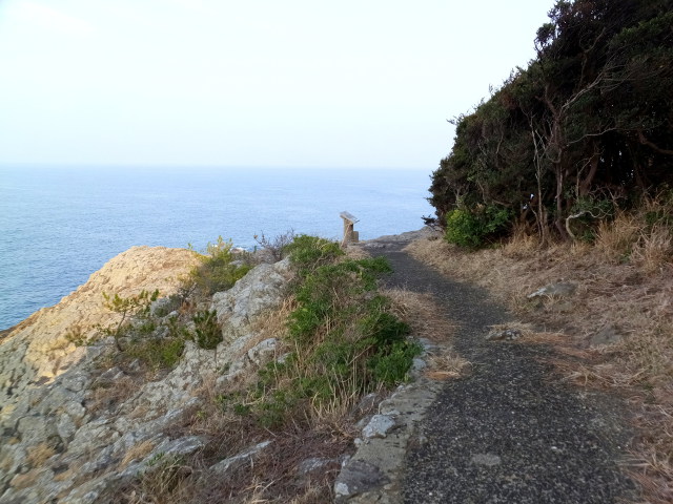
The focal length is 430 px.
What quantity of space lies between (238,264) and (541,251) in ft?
24.2

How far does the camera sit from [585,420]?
129 inches

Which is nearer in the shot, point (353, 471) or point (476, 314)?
point (353, 471)

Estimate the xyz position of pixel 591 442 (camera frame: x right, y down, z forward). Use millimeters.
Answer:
(1782, 1334, 3002)

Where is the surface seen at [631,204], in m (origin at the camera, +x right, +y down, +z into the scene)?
(5.26, -0.85, 7.66)

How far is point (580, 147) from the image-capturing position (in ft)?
24.6

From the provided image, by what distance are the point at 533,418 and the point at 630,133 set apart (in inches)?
253

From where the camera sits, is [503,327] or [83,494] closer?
[83,494]

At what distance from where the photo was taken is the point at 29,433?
24.0 feet

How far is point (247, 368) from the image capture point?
5.81 m

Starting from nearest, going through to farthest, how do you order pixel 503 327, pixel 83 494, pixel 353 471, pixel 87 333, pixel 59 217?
1. pixel 353 471
2. pixel 83 494
3. pixel 503 327
4. pixel 87 333
5. pixel 59 217

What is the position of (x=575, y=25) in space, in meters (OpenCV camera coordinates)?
(4.19, -3.97, 7.52)

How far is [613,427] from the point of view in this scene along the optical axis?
10.3ft

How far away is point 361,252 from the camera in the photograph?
1193 centimetres

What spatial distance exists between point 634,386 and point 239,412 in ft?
11.8

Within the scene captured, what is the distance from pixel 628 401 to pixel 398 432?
6.14 feet

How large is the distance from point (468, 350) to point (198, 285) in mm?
7693

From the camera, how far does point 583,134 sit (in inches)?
284

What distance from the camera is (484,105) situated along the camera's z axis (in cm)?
1042

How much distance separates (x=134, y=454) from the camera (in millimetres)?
4484

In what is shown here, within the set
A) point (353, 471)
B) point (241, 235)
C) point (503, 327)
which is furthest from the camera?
point (241, 235)

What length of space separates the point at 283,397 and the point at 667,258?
5.18 metres

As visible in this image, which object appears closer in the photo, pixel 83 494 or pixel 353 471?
pixel 353 471
